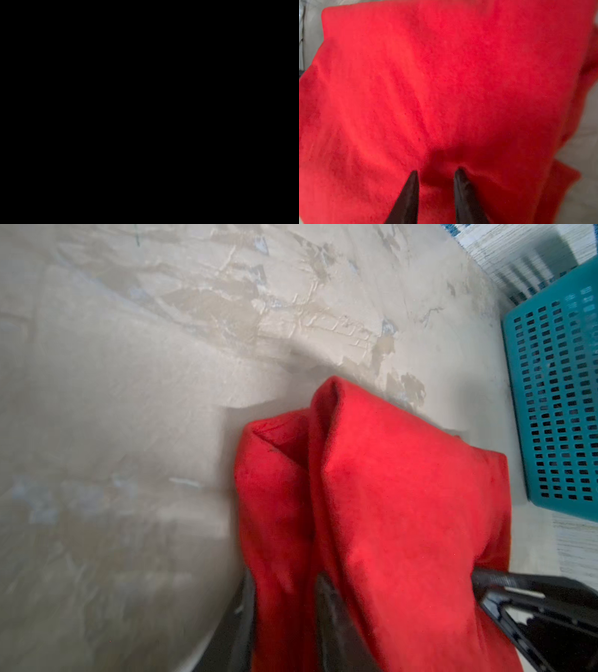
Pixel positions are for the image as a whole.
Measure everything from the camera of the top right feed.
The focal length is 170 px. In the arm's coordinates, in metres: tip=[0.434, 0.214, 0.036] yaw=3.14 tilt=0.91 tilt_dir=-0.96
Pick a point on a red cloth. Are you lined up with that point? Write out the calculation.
Red cloth: pixel (433, 70)
Going straight down, the gripper lands at: (444, 177)
Error right in the image ~ 0.003 m
Error up in the image ~ 0.062 m
Image right, in the arm's axes = (cos(yaw), sin(yaw)) = (cos(3.14), sin(3.14)) = (-1.000, 0.002)
Image up, in the arm's axes = (-sin(yaw), cos(yaw)) = (-0.002, -1.000)
Move = error right * image right + error up * image up = 0.003 * (-1.000, 0.002) + 0.062 * (-0.002, -1.000) = (-0.003, -0.062) m
New position = tip + move = (0.434, 0.214) + (-0.003, -0.062) = (0.431, 0.152) m
Distance to move = sqrt((-0.003)**2 + (-0.062)**2) = 0.062 m
Lined up (within 0.02 m)? 0.062 >= 0.02, so no
